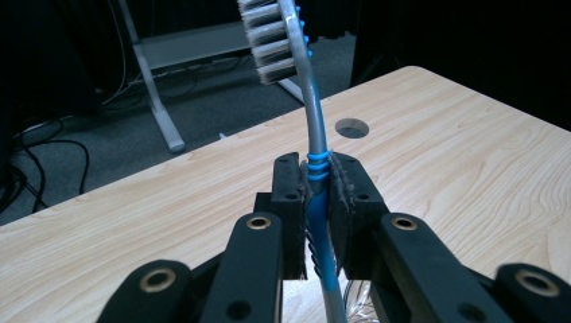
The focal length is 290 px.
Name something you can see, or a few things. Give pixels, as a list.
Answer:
- blue-and-grey plastic toothbrush [313,127]

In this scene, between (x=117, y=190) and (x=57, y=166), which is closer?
(x=117, y=190)

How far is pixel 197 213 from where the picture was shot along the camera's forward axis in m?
0.32

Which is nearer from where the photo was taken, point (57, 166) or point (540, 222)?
point (540, 222)

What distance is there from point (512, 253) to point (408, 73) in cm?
37.1

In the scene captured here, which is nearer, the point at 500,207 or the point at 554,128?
the point at 500,207

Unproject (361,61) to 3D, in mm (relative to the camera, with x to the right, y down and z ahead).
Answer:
(371, -493, 1428)

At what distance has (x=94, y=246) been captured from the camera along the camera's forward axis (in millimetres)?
288

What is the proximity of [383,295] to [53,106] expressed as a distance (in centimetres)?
178.8

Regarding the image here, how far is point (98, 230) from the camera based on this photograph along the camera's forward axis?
301mm

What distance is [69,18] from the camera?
134.8 centimetres

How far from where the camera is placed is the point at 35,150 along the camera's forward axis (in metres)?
1.36

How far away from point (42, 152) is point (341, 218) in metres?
1.72

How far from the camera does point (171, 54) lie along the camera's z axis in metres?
1.42

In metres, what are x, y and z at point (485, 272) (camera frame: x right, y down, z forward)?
(0.185, 0.102, 0.268)

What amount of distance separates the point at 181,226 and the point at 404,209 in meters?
0.24

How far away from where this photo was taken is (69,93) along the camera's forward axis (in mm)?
1342

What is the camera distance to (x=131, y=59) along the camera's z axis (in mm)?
1602
